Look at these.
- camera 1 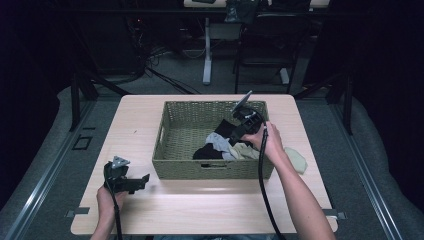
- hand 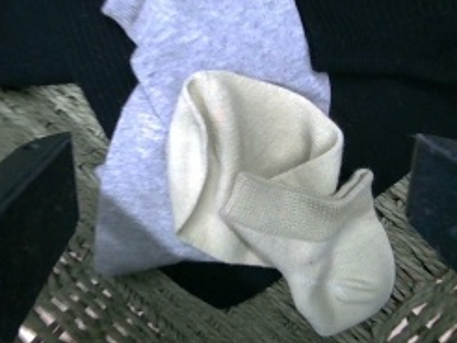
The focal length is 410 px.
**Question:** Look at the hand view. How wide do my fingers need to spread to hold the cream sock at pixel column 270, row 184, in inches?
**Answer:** Roughly 2.8 inches.

